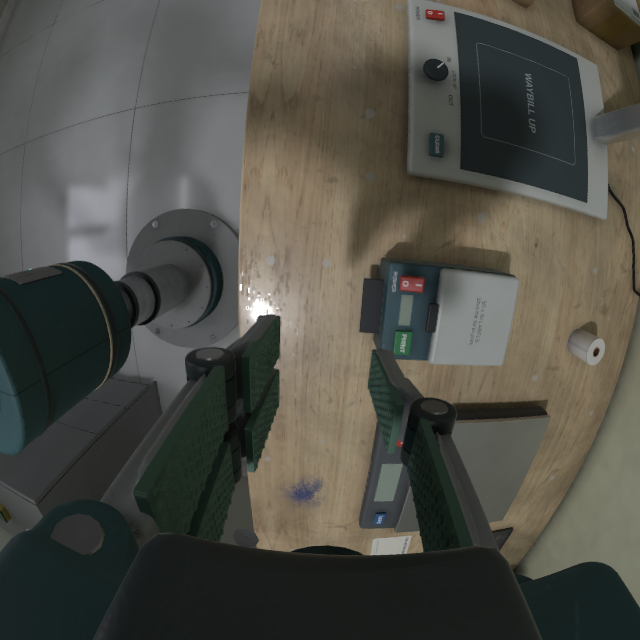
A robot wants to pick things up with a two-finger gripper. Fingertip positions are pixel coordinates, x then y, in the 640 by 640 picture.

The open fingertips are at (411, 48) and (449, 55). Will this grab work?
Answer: No

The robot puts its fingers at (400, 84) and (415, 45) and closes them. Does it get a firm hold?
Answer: No

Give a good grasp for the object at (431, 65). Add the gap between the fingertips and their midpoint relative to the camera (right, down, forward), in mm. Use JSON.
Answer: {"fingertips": [[414, 62], [450, 85]], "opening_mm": 53, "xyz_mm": [139, -302, 298]}

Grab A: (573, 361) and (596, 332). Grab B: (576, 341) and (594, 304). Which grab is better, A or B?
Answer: A

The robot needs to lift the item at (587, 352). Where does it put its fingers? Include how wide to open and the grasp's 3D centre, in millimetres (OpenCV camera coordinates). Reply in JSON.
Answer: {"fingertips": [[575, 363], [592, 326]], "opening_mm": 65, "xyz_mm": [421, 40, 391]}

